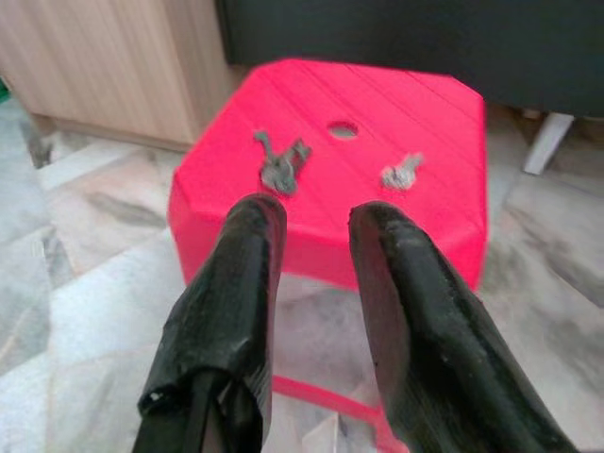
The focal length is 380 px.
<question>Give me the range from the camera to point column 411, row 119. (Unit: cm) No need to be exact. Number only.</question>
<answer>37</answer>
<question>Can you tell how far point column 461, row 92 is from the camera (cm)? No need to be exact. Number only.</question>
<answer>40</answer>
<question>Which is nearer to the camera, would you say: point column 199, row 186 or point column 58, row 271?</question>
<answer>point column 199, row 186</answer>
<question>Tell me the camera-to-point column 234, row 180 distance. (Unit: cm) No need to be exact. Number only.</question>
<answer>33</answer>
